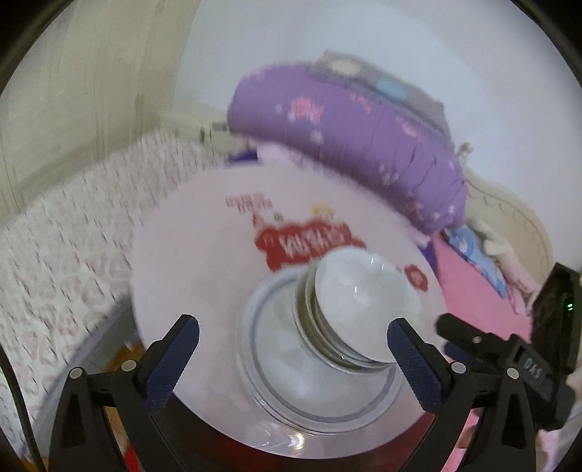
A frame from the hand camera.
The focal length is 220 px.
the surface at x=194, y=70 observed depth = 1.25 m
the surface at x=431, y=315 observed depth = 0.39 m
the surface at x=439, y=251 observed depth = 0.93 m
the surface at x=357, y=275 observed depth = 0.21 m
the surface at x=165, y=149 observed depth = 1.11 m
